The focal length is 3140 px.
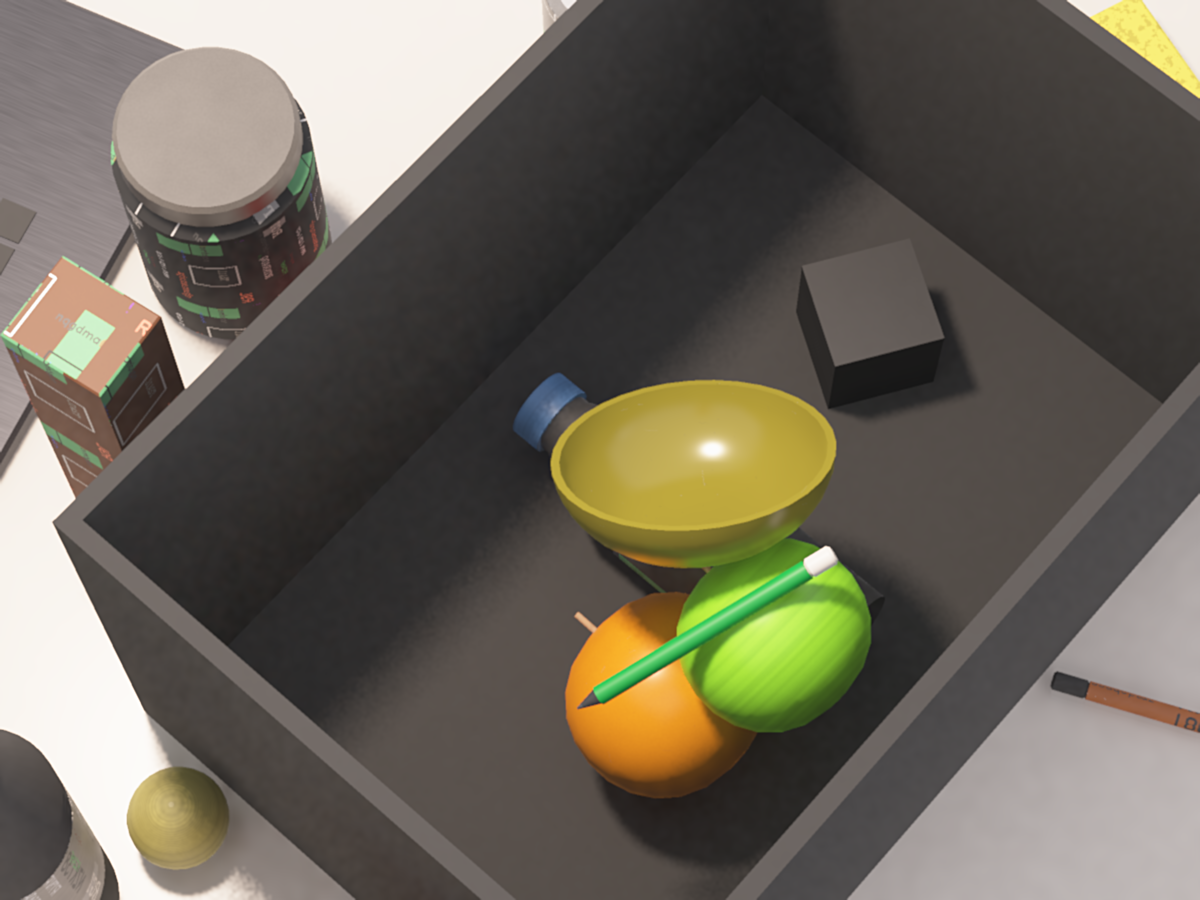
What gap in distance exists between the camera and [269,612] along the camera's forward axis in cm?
126.5

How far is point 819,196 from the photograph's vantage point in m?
1.33

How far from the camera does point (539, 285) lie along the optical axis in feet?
4.19

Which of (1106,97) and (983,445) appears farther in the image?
(983,445)

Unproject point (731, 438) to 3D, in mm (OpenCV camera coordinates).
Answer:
(49, -4, 1171)

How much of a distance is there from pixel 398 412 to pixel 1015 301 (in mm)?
269

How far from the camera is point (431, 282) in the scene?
117.1 cm

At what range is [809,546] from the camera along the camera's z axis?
1133 millimetres

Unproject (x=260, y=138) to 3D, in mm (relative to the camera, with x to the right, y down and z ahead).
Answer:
(-131, -120, 1211)

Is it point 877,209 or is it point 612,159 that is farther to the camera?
point 877,209

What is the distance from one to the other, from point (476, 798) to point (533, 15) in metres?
0.35

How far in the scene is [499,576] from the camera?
4.168 ft

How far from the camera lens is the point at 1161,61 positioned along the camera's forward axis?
1330 millimetres

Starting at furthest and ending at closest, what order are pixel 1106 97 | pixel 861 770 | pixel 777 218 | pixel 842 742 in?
pixel 777 218, pixel 842 742, pixel 1106 97, pixel 861 770

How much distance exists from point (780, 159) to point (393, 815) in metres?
0.43

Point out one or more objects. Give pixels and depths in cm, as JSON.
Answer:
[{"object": "pen", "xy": [711, 628], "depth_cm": 110.4}, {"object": "ball", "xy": [177, 817], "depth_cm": 119.7}]

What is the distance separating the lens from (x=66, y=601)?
1.27 m

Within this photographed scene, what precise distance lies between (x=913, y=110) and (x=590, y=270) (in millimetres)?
156
